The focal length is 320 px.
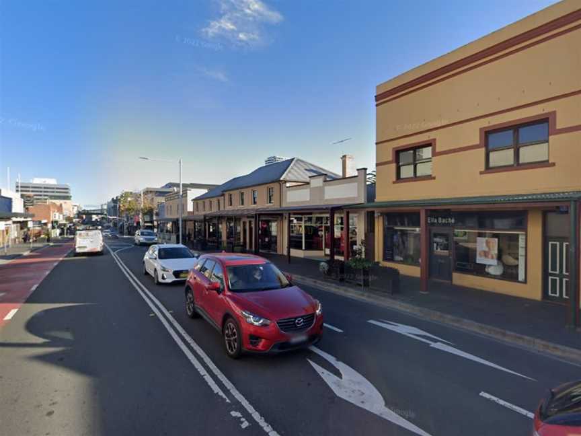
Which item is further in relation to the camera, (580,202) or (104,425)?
(580,202)

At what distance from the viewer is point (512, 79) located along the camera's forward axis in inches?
384

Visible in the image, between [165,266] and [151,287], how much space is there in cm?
85

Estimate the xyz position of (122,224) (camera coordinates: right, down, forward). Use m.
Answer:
(-39.16, 1.49, 74.88)

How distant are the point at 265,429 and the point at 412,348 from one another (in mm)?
3505

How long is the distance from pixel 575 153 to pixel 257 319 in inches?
364

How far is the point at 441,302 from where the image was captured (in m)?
8.93

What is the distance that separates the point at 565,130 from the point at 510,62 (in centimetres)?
277

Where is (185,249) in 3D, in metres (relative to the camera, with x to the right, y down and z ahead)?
(-4.44, 1.32, 13.55)

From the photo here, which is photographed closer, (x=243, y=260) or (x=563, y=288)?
(x=243, y=260)

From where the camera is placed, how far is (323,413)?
3.84 m

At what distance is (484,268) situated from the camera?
1073cm

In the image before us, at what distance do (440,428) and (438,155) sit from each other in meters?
10.2

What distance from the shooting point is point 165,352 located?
5.57m

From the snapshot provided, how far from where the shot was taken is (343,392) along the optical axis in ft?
14.2

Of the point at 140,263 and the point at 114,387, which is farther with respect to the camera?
the point at 140,263

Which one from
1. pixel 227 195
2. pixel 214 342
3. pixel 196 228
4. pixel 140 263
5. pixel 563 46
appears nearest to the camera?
pixel 214 342

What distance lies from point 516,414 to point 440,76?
11.2 m

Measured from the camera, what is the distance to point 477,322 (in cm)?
720

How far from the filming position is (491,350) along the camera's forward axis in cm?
597

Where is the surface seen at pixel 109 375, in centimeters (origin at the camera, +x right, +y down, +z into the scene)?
(-266, 232, 472)

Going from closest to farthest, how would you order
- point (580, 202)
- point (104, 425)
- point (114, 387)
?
point (104, 425) → point (114, 387) → point (580, 202)

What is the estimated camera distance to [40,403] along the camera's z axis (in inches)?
158
